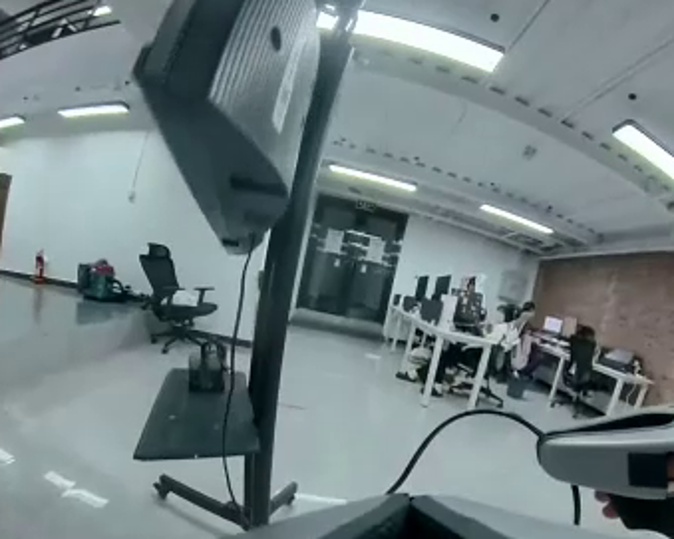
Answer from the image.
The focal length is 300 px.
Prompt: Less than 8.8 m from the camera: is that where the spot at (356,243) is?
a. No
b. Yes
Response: b.

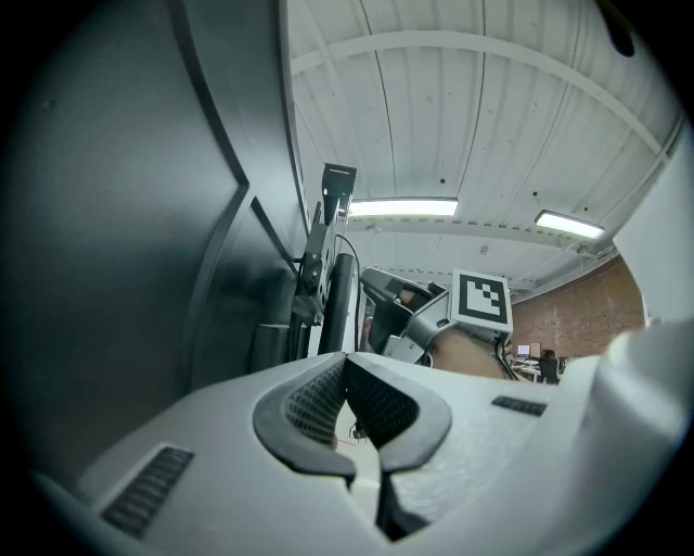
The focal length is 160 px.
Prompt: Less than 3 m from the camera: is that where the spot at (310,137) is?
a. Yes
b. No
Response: a.

